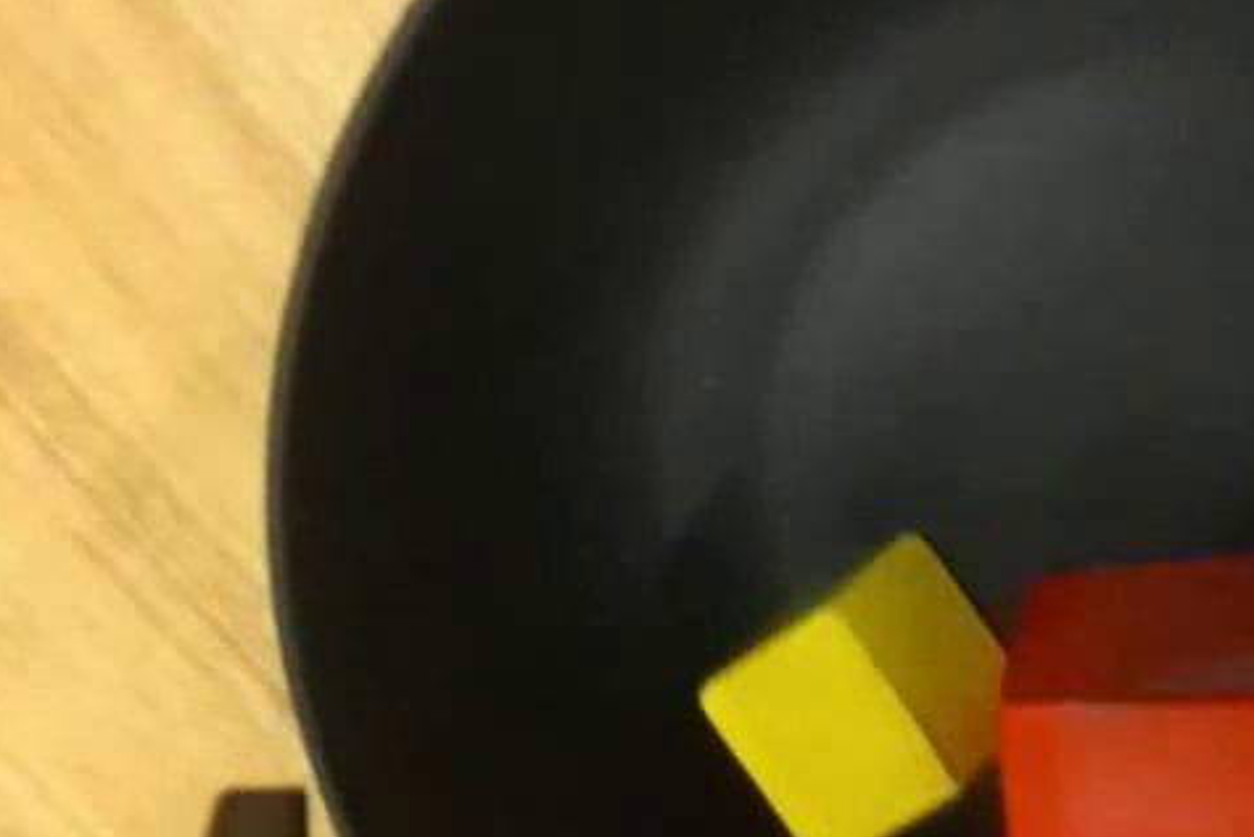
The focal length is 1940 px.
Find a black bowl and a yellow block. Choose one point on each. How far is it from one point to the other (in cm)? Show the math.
Black bowl: pixel (1125, 241), depth ≈ 22.5 cm
Yellow block: pixel (832, 724), depth ≈ 23.1 cm
Difference across the image ≈ 6.5 cm
Depth difference = 23.1 - 22.5 = 0.6 cm
Straight-line distance = √(difference across the image² + depth difference²) = √(6.5² + 0.6²) = 6.5 cm
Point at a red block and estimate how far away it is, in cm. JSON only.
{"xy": [1189, 796], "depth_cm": 20.8}
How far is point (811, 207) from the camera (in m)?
0.231
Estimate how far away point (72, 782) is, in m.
0.299
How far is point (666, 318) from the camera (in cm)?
23.6
